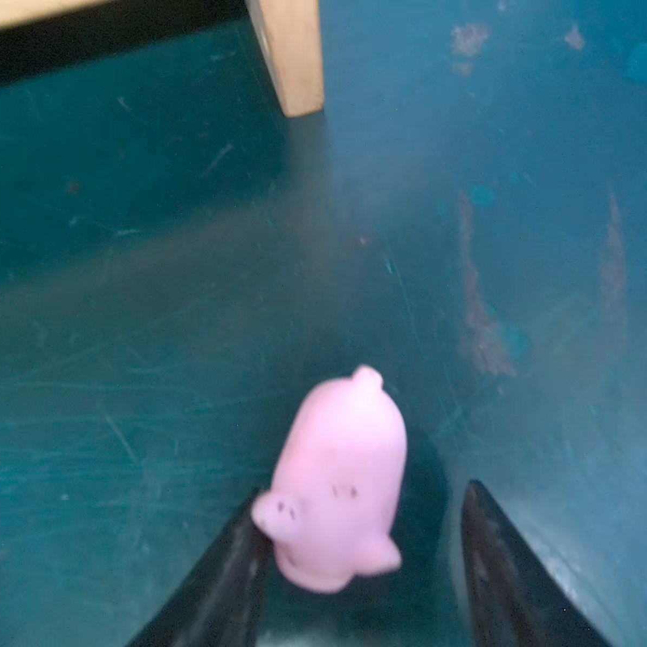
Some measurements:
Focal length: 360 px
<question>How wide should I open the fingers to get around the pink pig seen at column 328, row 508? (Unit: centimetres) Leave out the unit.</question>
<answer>3.1</answer>
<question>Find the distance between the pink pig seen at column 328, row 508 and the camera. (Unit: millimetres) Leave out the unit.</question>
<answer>80</answer>
